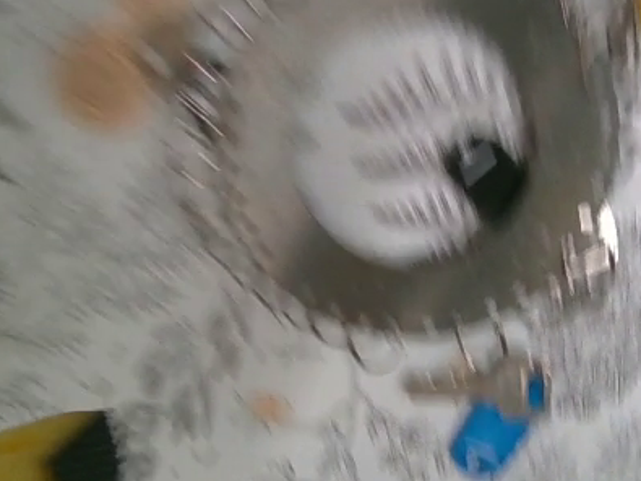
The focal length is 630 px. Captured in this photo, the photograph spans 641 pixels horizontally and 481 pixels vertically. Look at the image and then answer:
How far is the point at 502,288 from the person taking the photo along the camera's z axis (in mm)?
228

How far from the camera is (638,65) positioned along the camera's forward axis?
0.201 metres

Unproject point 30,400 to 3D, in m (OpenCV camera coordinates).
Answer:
(-0.120, 0.066, 0.278)

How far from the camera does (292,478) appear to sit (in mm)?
262

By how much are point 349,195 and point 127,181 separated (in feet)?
0.282

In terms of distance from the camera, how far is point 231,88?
0.231 meters

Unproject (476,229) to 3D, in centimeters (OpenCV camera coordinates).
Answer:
(5.6, -0.4, 22.5)

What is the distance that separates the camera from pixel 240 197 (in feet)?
0.787

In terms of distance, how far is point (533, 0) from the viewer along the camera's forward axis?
20.4cm

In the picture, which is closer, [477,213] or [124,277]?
[477,213]

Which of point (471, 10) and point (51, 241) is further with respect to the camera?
point (51, 241)

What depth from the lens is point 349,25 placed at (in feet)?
0.715

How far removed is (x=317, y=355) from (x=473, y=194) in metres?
0.086

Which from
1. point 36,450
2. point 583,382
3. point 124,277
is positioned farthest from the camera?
point 124,277

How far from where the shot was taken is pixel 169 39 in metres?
0.232

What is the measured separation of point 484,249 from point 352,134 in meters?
0.063

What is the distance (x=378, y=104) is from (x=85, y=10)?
0.114m

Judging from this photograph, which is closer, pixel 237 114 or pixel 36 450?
pixel 36 450

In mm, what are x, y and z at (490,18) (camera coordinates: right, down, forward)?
(58, -76, 208)

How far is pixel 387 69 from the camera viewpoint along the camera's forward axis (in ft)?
0.717

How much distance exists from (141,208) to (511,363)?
152mm

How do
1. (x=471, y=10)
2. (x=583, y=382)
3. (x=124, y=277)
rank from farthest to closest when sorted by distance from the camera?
(x=124, y=277) → (x=583, y=382) → (x=471, y=10)

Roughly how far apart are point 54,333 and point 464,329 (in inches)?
6.50
